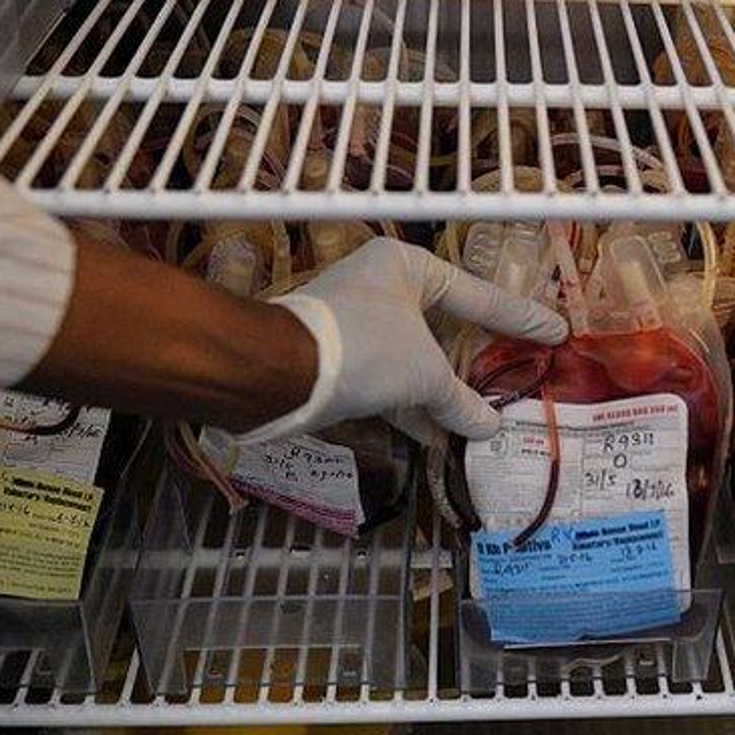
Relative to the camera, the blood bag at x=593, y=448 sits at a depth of 0.770 meters.
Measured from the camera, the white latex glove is 0.712 meters away.
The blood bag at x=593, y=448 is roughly 0.119 meters across.
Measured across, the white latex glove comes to 0.084 meters.
